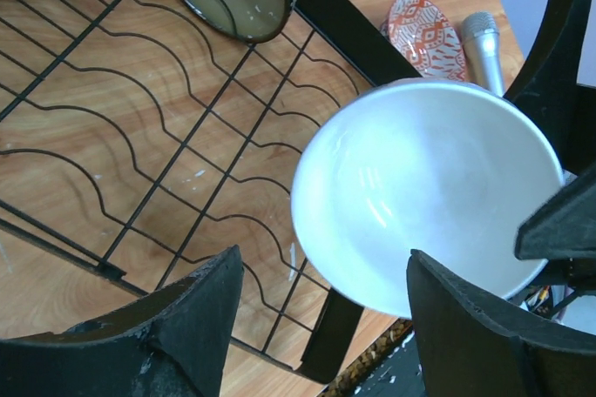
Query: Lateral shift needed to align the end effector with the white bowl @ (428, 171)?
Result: To line the gripper up with the white bowl @ (428, 171), it needs to move 0.048 m to the right.
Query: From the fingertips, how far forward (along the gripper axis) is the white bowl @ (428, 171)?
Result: The approach-axis offset between the TCP and the white bowl @ (428, 171) is 0.046 m.
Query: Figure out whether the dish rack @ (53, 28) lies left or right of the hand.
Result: To bring the tool in line with the dish rack, nudge it left.
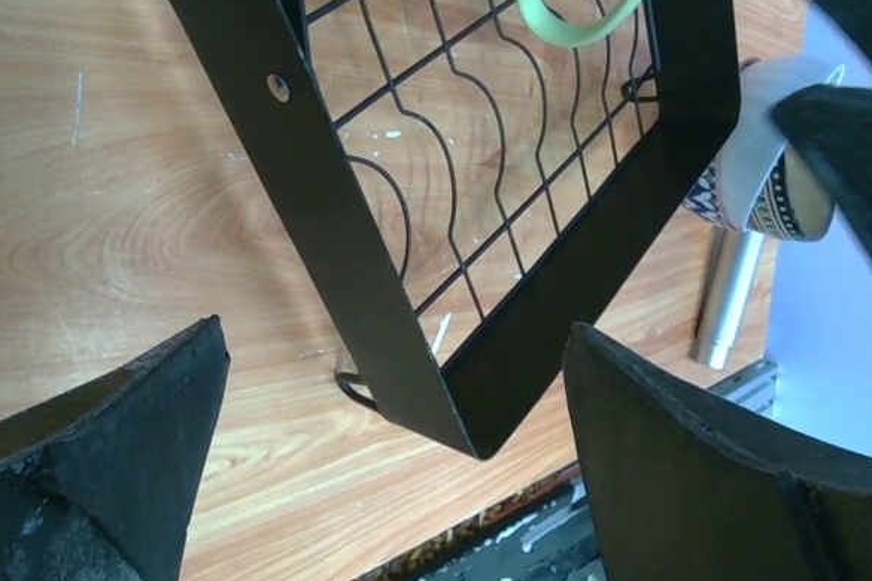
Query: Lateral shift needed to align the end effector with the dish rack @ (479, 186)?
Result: To line the gripper up with the dish rack, it needs to move 0.041 m to the right.
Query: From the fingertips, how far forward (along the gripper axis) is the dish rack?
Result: The approach-axis offset between the TCP and the dish rack is 0.158 m.
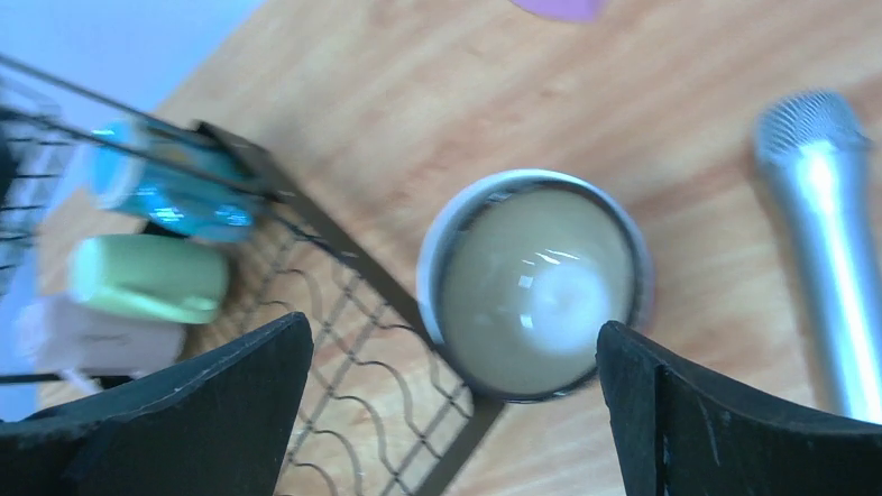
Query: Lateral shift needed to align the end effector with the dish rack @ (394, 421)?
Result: To line the gripper up with the dish rack, it needs to move 0.052 m to the left.
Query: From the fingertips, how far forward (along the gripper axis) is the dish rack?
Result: The approach-axis offset between the TCP and the dish rack is 0.060 m.
